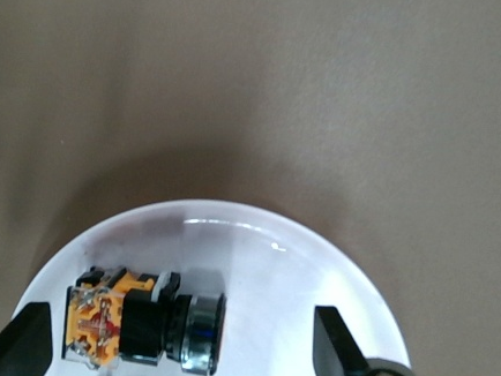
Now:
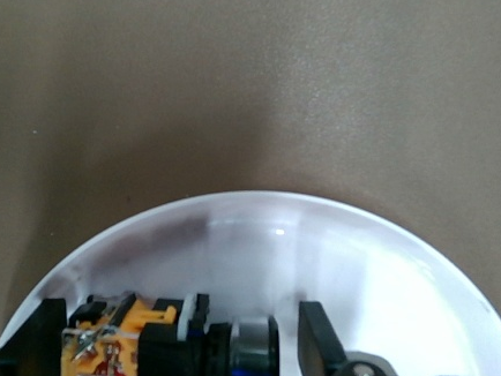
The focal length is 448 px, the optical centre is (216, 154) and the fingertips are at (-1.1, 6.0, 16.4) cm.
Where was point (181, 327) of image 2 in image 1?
[155, 292]
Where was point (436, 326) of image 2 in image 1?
[347, 311]
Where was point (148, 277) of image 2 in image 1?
[137, 256]
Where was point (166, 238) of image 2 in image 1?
[153, 229]
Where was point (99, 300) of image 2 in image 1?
[99, 270]
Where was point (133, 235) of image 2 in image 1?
[128, 225]
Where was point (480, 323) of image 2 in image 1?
[377, 310]
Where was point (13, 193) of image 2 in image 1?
[45, 186]
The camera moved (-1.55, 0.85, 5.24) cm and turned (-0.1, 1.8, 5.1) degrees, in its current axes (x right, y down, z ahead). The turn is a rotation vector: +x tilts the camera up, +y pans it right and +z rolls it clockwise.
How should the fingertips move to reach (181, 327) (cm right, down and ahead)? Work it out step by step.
Same point in image 1: (155, 292)
Lens distortion: small
Corrected for the turn = (155, 292) rotated by (0.1, -1.8, -5.1) degrees = (153, 297)
Shift in y = 297 - 327 = -30 px
Pixels from centre = 297 - 154 = 143 px
Depth = (focal length · move down - pixels from centre · move ahead) / shift = (448 · 0.85 - 143 · 5.24) / (-30) = (380.8 - 749.32) / (-30) = -368.52 / (-30) = 12.3 cm
Right of the camera = (x - centre x) · depth / focal length = (181 - 216) · 12.3 / 448 = -1.0 cm
Down from the camera = (y - centre y) · depth / focal length = (327 - 154) · 12.3 / 448 = 4.7 cm
Offset = (right, down, depth) - fingertips = (-1.0, 4.7, 12.3) - (-1.1, 6.0, 16.4) = (0.1, -1.3, -4.1) cm
Would the fingertips close on that exact spot? maybe
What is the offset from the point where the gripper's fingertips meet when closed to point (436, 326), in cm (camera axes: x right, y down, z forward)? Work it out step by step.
Same point in image 1: (347, 311)
Lens distortion: small
Corrected for the turn = (347, 311) rotated by (0.1, -1.8, -5.1) degrees = (345, 297)
Shift in x = 345 - 436 = -91 px
Pixels from centre = 345 - 216 = 129 px
Depth = (focal length · move right - pixels from centre · move ahead) / shift = (448 · (-1.55) - 129 · 5.24) / (-91) = (-694.4 - 675.96) / (-91) = -1370.36 / (-91) = 15.1 cm
Right of the camera = (x - centre x) · depth / focal length = (436 - 216) · 15.1 / 448 = 7.4 cm
Down from the camera = (y - centre y) · depth / focal length = (326 - 154) · 15.1 / 448 = 5.8 cm
Offset = (right, down, depth) - fingertips = (7.4, 5.8, 15.1) - (-1.1, 6.0, 16.4) = (8.5, -0.2, -1.3) cm
Would the fingertips close on that exact spot? no
